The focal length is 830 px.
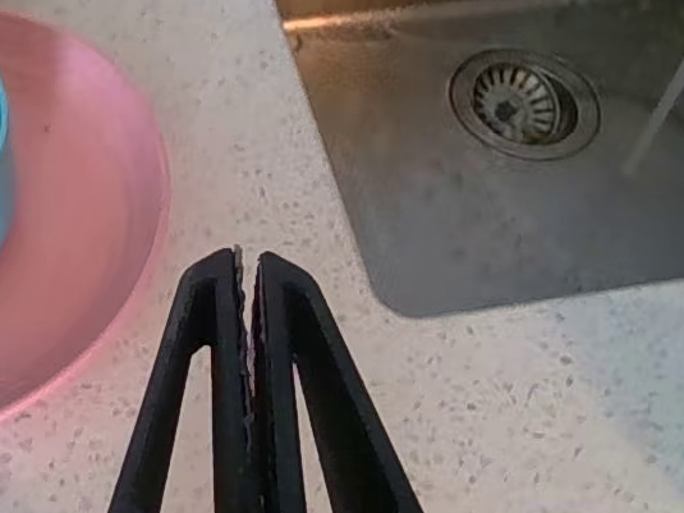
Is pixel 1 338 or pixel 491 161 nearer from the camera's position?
pixel 1 338

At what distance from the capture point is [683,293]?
35.2 cm

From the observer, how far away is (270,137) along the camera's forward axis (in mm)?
361

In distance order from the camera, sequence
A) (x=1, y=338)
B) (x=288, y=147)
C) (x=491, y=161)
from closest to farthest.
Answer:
(x=1, y=338) < (x=288, y=147) < (x=491, y=161)

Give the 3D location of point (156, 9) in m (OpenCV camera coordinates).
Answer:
(-0.088, -0.117, 0.394)

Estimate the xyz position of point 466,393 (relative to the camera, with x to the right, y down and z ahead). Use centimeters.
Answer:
(4.2, 4.9, 31.0)

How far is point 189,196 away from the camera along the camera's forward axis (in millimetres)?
335

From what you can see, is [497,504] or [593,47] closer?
[497,504]

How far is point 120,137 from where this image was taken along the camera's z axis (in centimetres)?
32.5

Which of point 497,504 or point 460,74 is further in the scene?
point 460,74

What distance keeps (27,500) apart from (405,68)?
55.8 cm

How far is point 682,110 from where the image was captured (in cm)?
75.6

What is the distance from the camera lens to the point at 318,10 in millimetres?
719

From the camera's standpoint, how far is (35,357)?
0.917 feet

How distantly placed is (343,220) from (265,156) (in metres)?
0.044

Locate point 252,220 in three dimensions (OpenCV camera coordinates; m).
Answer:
(-0.036, -0.014, 0.334)

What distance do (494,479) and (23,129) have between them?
22.6cm

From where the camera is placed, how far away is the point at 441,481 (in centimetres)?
29.2

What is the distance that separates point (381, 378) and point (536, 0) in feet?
1.848

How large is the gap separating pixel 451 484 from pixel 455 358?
0.153 feet

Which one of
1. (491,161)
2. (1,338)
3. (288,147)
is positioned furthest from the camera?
(491,161)

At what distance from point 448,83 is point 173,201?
17.58 inches

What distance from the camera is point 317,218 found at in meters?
0.340
